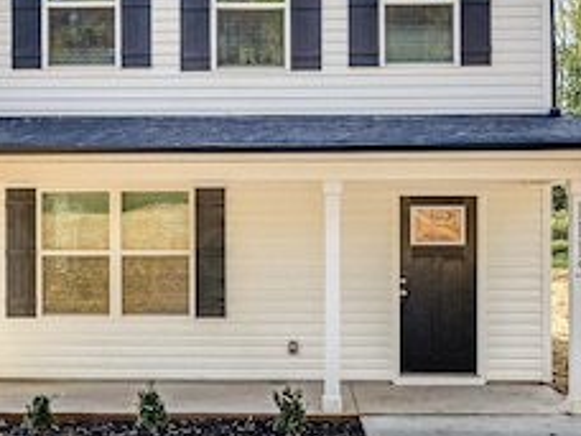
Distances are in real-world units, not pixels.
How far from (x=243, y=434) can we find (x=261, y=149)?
2.65 m

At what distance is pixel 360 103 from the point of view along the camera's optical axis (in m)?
8.82

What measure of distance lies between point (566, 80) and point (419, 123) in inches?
924

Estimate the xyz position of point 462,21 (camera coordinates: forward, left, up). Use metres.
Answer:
(8.83, -1.91, 2.18)

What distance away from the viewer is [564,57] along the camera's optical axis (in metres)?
29.4

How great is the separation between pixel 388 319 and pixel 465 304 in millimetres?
891

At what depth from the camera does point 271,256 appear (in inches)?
350

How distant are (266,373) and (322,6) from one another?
4.19 metres

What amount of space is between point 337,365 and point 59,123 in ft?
12.9

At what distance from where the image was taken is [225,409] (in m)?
7.82

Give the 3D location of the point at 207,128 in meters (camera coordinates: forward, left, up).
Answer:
(8.14, 0.87, 0.92)

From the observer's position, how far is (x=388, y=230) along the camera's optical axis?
8.92 metres

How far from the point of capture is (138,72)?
8787 millimetres

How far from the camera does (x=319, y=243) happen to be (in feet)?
29.2

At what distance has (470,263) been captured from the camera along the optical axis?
9.01 m

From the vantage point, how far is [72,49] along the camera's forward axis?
8842 mm

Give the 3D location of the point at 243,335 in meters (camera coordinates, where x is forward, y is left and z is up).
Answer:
(8.95, 0.55, -1.34)

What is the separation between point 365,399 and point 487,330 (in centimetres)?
173
